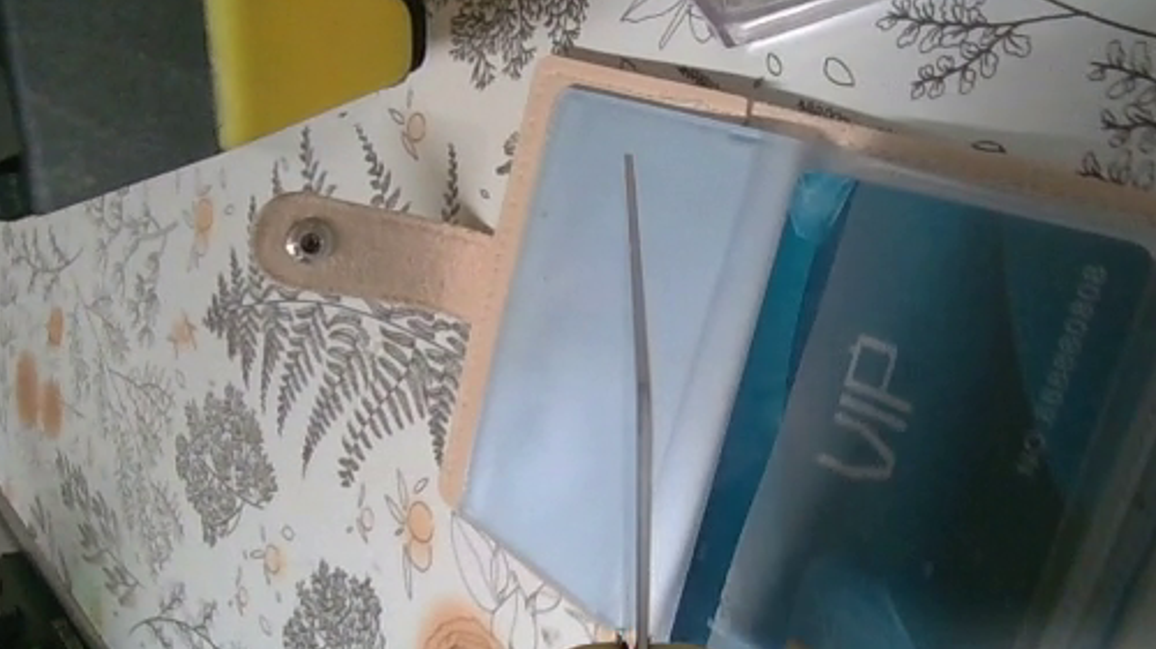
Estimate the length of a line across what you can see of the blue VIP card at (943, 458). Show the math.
True size: about 5.3 cm
Edges: (741, 383), (1085, 512)
Size in pixels = sqrt((1085 - 741)^2 + (512 - 383)^2) = 367 px
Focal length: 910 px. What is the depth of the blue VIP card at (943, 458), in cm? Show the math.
Distance from the camera = focal length * true size / size in pixels = 910 * 5.3 / 367 = 13.1 cm
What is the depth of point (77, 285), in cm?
40.2
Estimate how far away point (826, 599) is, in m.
0.133
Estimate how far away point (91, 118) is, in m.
0.145
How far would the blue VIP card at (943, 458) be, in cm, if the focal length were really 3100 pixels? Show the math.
Distance from the camera = focal length * true size / size in pixels = 3100 * 5.3 / 367 = 44.8 cm
